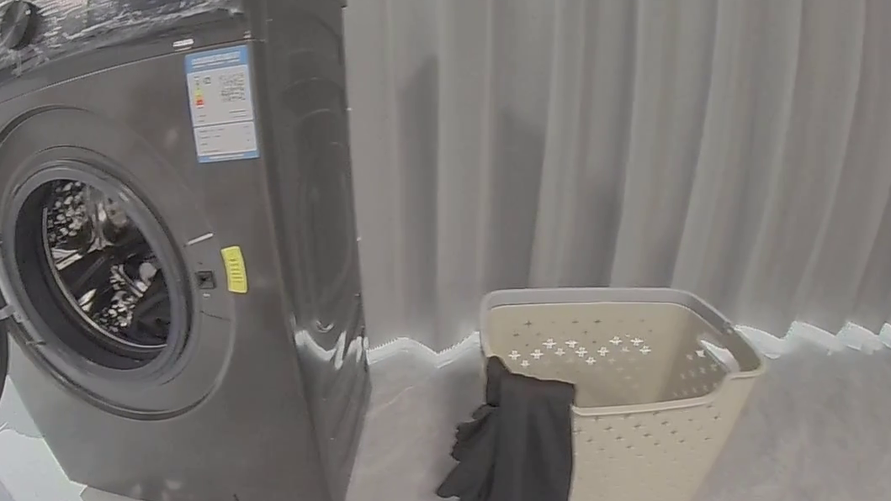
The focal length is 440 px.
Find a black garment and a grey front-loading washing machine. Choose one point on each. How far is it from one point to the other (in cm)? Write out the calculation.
Black garment: at (511, 480), depth ~ 47.4 cm
Grey front-loading washing machine: at (140, 139), depth ~ 40.0 cm
Difference across the image ~ 55.2 cm
Depth difference = 47.4 - 40.0 = 7.4 cm
Distance = sqrt(difference across the image**2 + depth difference**2) = sqrt(55.2**2 + 7.4**2) = 55.7 cm
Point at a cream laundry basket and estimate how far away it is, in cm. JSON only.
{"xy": [662, 372], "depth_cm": 72.9}
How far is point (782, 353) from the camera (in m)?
1.086
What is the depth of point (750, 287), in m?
1.008
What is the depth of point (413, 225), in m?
1.031
